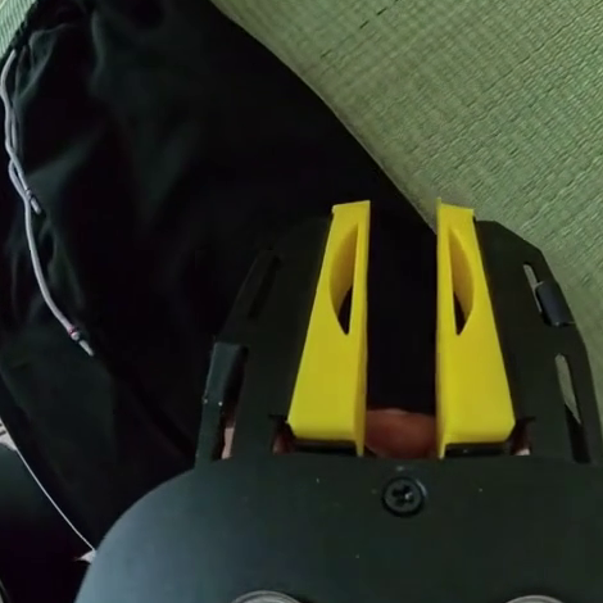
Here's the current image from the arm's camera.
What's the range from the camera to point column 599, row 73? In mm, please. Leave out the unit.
190
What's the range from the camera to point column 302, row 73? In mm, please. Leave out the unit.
280
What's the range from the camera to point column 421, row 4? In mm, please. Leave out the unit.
230
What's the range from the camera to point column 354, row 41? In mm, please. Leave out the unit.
258
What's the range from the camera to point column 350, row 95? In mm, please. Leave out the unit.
269
